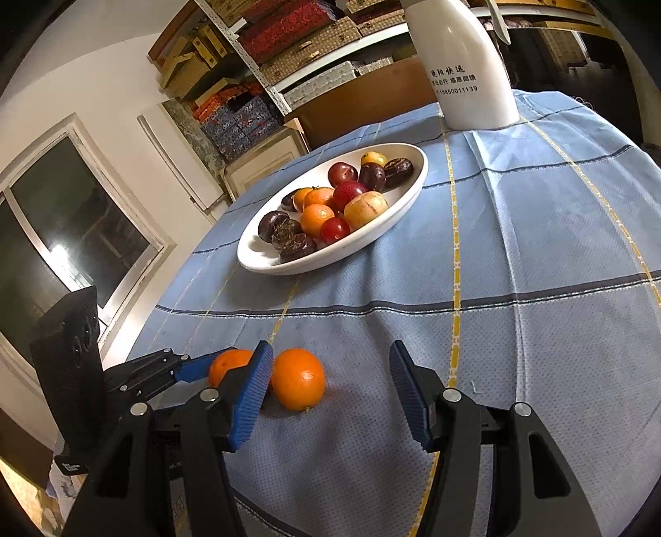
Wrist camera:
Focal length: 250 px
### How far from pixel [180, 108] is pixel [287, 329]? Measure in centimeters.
179.7 centimeters

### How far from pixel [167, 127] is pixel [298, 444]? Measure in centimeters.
175.8 centimeters

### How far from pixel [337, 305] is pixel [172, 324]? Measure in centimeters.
32.7 centimeters

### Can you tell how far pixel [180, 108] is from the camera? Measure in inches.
45.9 inches

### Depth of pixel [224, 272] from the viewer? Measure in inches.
15.3 inches

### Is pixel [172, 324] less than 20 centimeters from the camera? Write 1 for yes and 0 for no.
0

